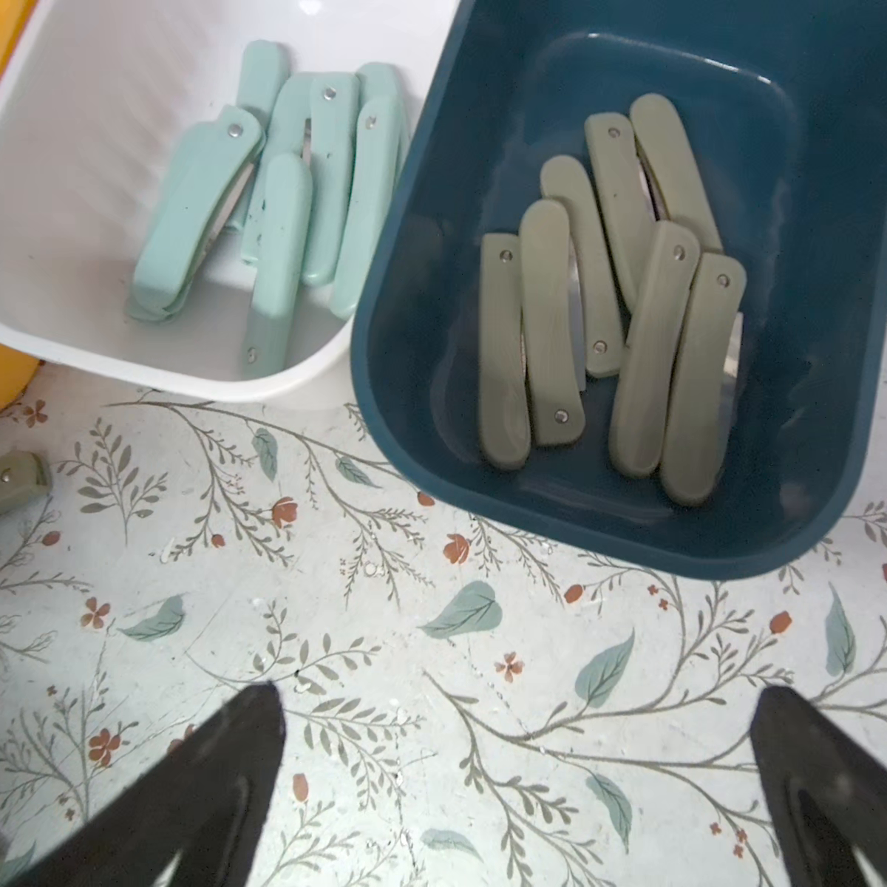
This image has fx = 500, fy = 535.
- jaw alignment to the blue box located at (x=852, y=385) (millimetres; count right and down as positive): [+106, -30]
- the blue box located at (x=852, y=385) along-axis offset from the jaw tips (millimetres): 87
